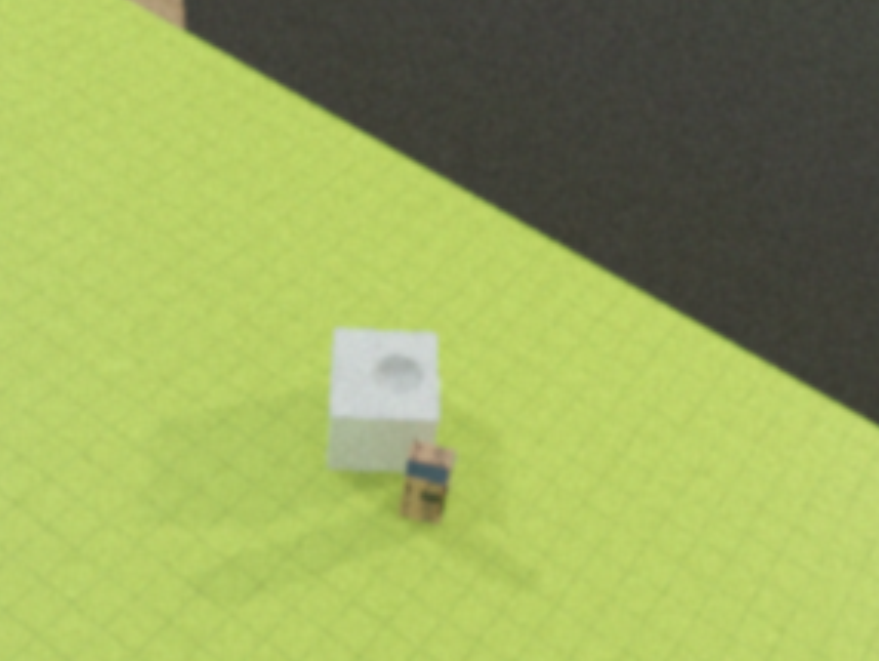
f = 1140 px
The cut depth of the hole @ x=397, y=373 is 0.9 centimeters.
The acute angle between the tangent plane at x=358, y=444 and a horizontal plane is 90 deg.
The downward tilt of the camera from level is 48 deg.
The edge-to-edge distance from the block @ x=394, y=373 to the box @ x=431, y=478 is 2.0 centimeters.
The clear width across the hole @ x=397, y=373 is 3.2 centimeters.
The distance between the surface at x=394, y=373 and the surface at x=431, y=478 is 8.1 centimeters.
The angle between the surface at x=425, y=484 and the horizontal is 90 deg.
